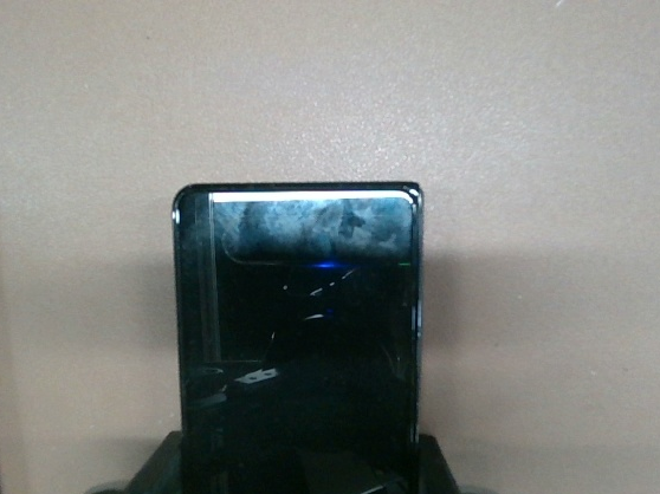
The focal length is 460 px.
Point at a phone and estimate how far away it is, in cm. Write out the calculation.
Location: (298, 274)
Opposite edges: (180, 376), (417, 373)
Span in the image = √((417 - 180)² + (376 - 373)²) = 237 px
Physical span ≈ 6.6 cm
Distance = focal length × physical span / span in the image = 460 × 6.6 / 237 = 12.8 cm
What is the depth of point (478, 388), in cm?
14.3
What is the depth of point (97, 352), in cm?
15.3
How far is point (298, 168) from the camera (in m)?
0.14
